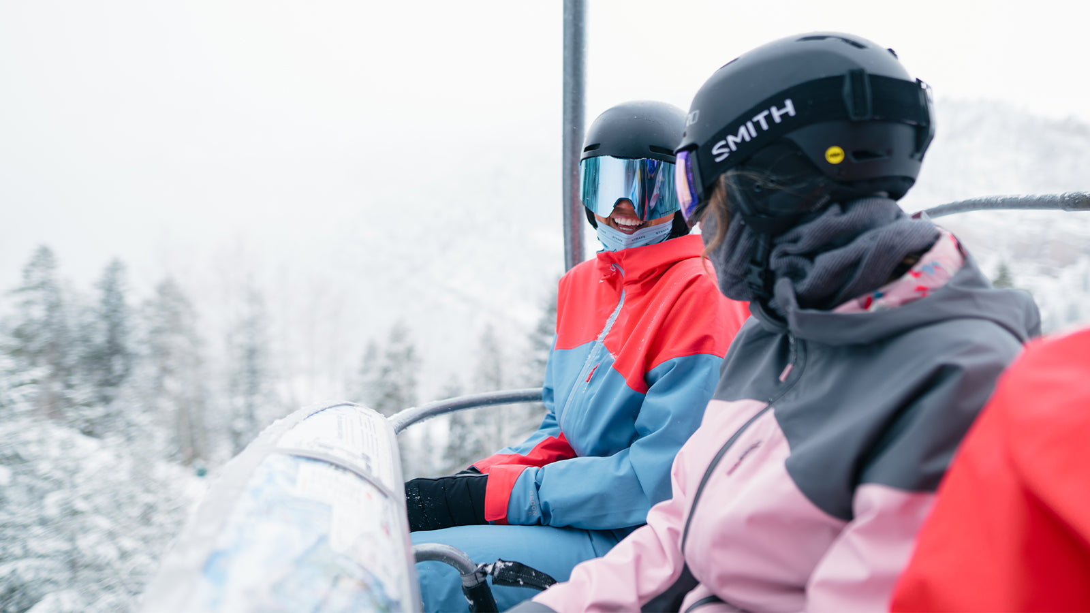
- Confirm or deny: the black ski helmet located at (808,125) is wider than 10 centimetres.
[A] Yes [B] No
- [A]
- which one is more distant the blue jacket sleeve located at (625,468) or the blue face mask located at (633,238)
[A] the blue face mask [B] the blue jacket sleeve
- [A]
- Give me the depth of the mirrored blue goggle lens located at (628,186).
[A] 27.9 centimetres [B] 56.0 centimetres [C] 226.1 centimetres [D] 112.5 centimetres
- [D]
